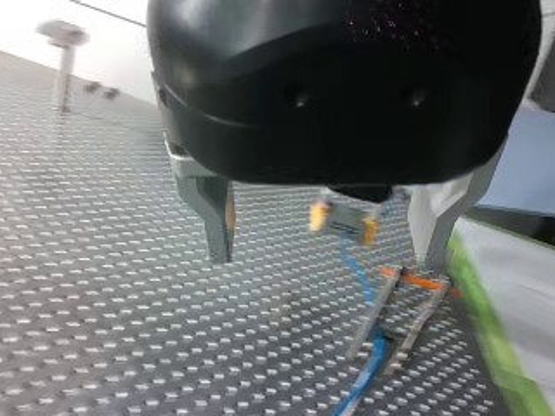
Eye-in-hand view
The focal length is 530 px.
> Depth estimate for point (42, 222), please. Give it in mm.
477 mm
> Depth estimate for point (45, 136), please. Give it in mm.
632 mm
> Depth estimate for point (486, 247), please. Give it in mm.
809 mm
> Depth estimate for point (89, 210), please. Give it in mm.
520 mm
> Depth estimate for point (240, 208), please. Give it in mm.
635 mm
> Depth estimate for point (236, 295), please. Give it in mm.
477 mm
